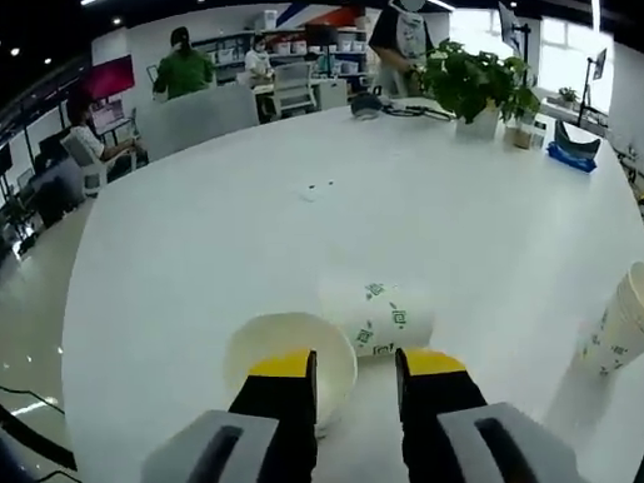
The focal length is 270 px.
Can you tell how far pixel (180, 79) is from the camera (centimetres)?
156.9

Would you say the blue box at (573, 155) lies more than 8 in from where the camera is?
Yes.

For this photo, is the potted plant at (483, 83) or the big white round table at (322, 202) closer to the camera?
big white round table

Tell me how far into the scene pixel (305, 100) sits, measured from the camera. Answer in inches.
105.8

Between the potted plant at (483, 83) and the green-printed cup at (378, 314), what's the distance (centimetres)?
67.4

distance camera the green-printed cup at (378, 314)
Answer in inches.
6.8

